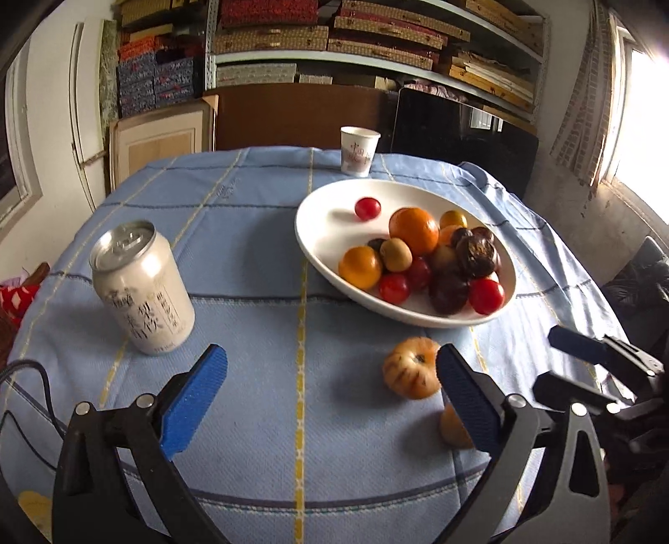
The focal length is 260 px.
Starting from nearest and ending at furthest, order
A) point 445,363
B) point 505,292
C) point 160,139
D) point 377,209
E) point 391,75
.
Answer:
1. point 445,363
2. point 505,292
3. point 377,209
4. point 160,139
5. point 391,75

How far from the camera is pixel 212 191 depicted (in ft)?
1.199

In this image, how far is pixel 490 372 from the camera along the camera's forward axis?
0.603 feet

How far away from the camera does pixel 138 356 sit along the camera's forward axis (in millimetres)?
159

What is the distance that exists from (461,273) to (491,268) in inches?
1.05

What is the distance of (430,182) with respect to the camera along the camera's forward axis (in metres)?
0.485

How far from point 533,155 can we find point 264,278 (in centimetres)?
171.9

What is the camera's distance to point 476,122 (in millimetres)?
1001

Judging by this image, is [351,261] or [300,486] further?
[351,261]

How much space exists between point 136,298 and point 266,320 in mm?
107

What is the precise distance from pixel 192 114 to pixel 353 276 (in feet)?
4.058

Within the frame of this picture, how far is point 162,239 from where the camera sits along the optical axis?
14.4 cm

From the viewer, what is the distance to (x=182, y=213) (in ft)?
1.015

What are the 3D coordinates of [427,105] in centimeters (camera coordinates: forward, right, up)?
(96.2, 46.1, 80.9)

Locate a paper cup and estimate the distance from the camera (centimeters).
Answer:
[359,150], 41.1 centimeters

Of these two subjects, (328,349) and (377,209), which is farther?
(377,209)

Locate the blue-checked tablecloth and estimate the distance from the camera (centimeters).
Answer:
(250,260), 25.6 centimeters

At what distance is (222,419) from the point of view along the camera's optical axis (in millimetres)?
141

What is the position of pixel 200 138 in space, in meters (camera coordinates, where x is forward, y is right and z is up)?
(0.978, -0.616, 0.648)

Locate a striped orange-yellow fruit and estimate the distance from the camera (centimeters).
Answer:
[412, 367], 15.2 centimeters
